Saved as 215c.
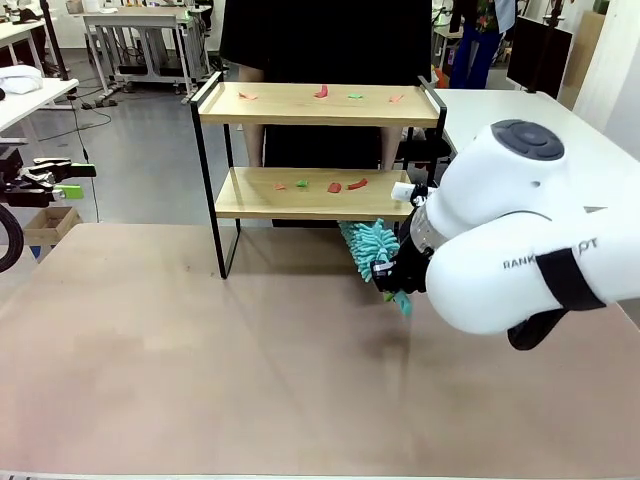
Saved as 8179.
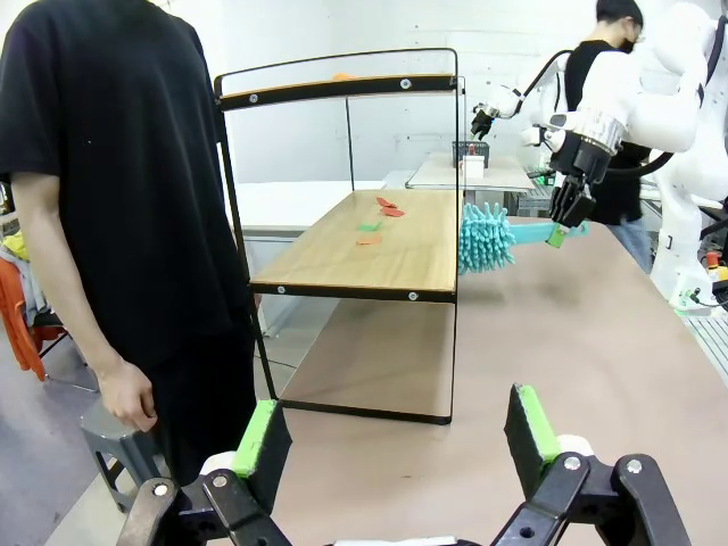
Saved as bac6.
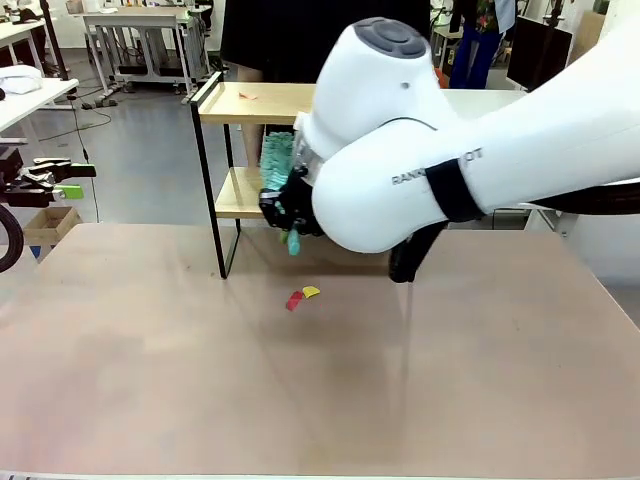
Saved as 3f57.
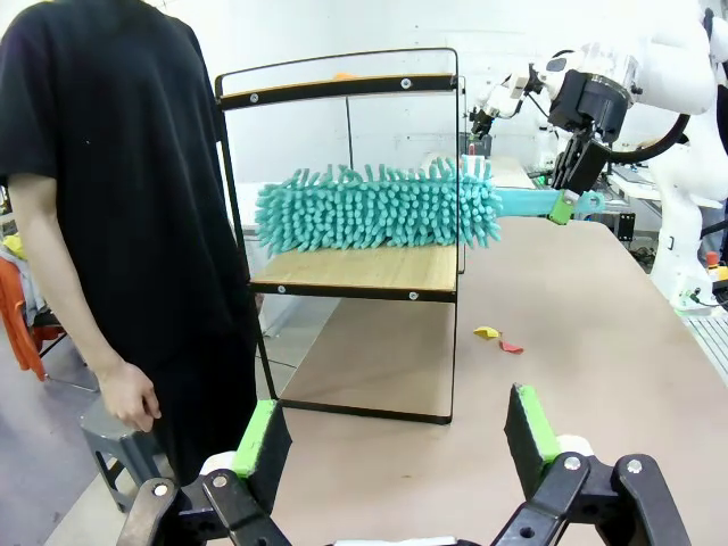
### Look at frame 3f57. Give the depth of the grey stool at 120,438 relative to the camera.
0.944 m

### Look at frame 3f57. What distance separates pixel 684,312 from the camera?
0.808 m

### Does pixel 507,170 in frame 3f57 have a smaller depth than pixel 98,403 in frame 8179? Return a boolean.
false

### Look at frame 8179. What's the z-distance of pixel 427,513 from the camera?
0.320 m

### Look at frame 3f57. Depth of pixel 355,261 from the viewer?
0.417 m

